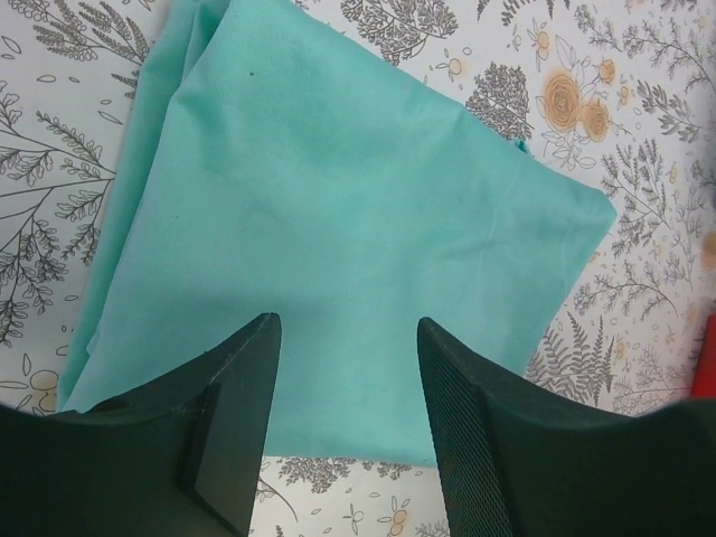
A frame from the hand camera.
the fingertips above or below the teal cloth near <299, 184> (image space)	below
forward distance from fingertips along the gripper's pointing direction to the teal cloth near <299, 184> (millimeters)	66
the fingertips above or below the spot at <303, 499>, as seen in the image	above
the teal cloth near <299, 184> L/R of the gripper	left
